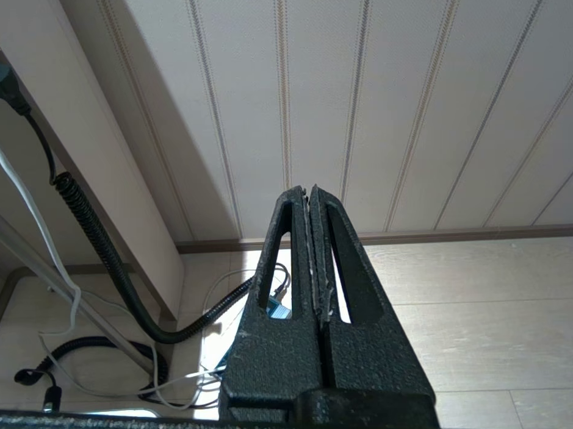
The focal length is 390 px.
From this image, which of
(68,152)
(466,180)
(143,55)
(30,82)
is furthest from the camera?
(466,180)

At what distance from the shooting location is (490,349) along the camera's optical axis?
2.805 feet

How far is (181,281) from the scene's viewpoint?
100.7cm

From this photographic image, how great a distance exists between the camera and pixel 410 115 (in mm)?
686

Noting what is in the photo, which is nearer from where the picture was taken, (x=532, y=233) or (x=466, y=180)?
(x=466, y=180)

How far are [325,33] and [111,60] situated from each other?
338 mm

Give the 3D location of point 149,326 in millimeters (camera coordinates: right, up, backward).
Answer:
(-277, -226, -775)

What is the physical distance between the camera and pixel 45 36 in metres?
0.457

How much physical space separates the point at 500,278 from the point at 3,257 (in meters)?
1.251

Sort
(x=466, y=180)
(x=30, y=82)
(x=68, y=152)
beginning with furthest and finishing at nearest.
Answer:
(x=466, y=180), (x=68, y=152), (x=30, y=82)

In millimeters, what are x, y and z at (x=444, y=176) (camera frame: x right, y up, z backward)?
(322, 78, -808)

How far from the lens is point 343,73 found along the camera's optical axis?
2.049 ft

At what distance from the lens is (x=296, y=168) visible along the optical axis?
81.2cm

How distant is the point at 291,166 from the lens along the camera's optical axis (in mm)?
809

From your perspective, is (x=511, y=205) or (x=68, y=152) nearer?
(x=68, y=152)

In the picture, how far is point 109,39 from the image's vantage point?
581 millimetres

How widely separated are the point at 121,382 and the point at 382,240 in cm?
71.2

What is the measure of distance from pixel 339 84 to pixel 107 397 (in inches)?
31.98

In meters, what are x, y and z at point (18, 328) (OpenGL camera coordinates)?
(-0.674, -0.287, -0.944)

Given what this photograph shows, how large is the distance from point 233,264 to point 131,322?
291 millimetres

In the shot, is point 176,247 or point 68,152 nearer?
point 68,152

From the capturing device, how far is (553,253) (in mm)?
976

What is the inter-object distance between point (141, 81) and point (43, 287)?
69.1cm
